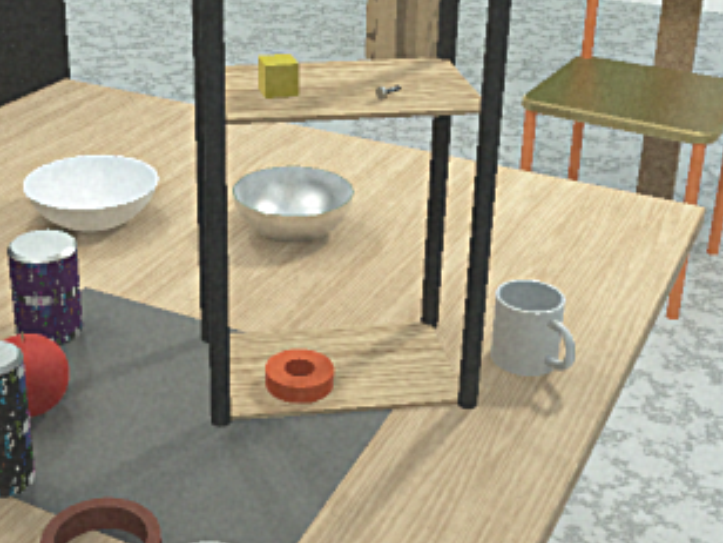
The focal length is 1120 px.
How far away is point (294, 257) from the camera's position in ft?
4.62

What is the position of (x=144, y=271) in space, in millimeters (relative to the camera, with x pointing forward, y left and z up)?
(1361, 266, -1)

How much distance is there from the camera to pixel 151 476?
3.362 ft

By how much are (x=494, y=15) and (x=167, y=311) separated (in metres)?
0.54

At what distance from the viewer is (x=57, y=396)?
1.07 meters

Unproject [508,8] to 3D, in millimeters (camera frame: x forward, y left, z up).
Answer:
(949, -125, 224)

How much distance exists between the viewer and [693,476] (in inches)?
85.26

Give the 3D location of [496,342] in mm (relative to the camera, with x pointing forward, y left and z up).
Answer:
(1204, -141, -72)

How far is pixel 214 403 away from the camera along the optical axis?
1082 mm

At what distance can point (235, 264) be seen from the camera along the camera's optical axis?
1.39 meters

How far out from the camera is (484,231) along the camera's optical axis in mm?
1047

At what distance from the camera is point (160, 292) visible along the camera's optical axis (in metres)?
1.32

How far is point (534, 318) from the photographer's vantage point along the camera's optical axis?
1.17 metres
